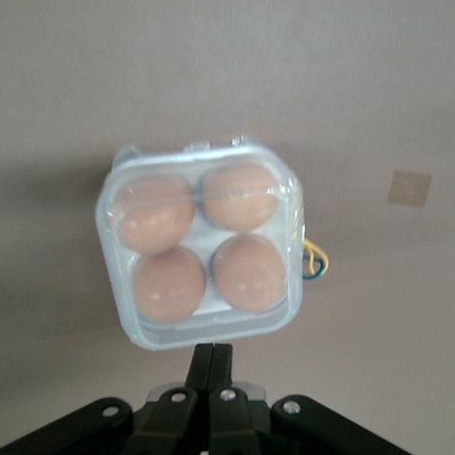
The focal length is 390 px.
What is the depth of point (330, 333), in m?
0.292
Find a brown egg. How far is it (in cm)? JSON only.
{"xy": [249, 271], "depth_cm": 21.2}
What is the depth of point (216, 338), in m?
0.230
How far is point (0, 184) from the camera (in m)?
0.226
